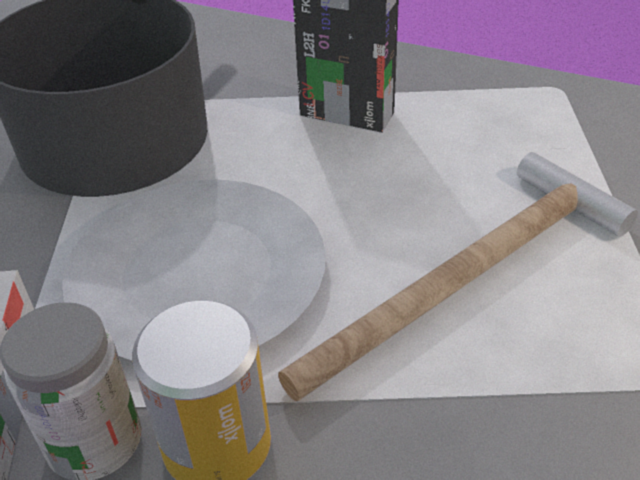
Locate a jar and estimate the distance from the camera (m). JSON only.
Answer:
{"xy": [71, 390], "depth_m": 0.449}

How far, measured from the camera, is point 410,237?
673 millimetres

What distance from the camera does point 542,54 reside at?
206.8 centimetres

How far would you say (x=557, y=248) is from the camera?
657mm

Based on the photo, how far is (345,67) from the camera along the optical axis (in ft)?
2.471

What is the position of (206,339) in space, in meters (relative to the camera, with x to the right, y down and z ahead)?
(-0.067, 0.059, 0.454)

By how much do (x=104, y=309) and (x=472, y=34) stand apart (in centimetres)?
177.7

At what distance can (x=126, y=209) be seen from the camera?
27.29 inches

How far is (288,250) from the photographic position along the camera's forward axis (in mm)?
652

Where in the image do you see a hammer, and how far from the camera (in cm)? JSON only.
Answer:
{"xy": [460, 271], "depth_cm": 60.9}

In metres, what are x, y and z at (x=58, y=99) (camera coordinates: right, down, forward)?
(-0.221, -0.119, 0.652)

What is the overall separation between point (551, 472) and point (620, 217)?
0.245 meters

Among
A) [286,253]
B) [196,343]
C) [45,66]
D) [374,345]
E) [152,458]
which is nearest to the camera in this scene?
[196,343]

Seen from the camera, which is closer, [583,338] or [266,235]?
[583,338]

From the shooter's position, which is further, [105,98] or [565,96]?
[565,96]

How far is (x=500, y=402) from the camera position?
0.547 m

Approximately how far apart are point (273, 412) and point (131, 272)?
186 mm

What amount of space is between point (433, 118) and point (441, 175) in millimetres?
95

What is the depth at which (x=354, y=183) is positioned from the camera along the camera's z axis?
2.396 feet
